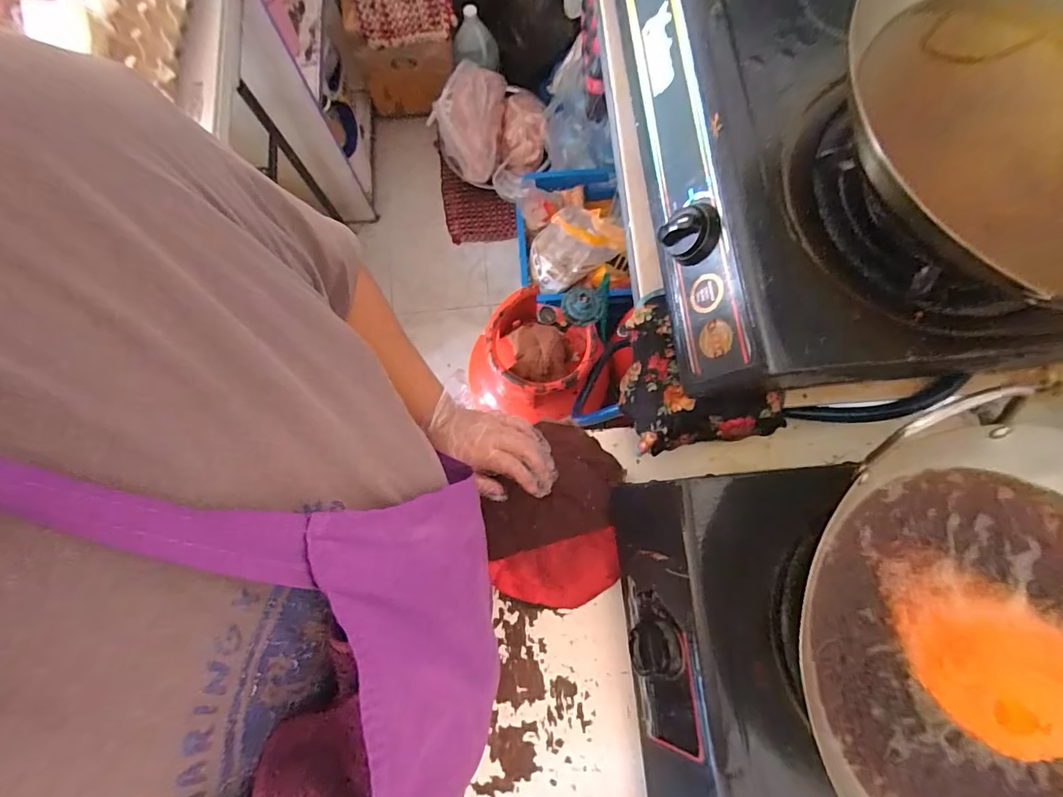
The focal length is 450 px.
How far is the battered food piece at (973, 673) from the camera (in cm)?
30.2
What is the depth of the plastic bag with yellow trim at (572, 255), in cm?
104.1
